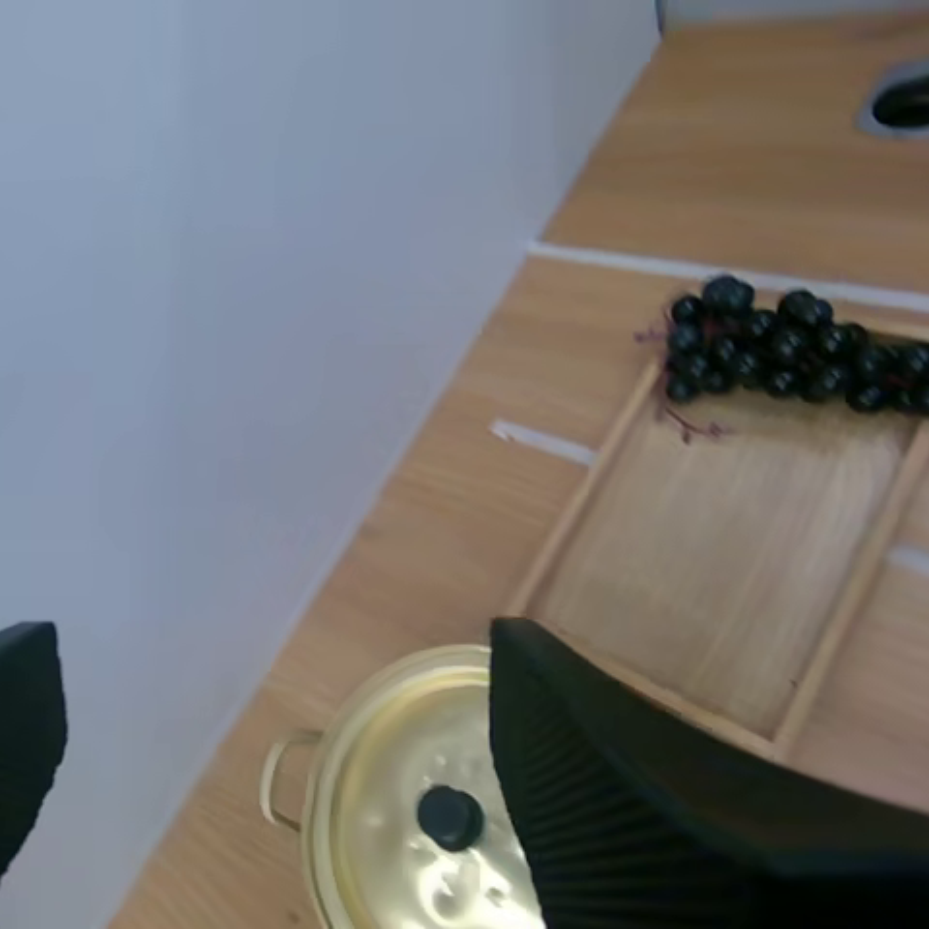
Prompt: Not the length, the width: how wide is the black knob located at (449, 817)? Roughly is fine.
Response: I'd estimate 3 centimeters.

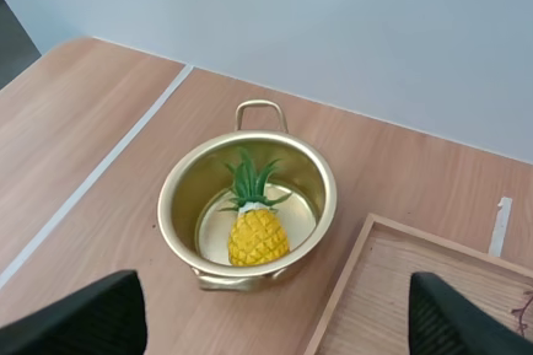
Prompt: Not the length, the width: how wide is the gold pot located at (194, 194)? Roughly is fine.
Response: I'd estimate 16 centimeters.

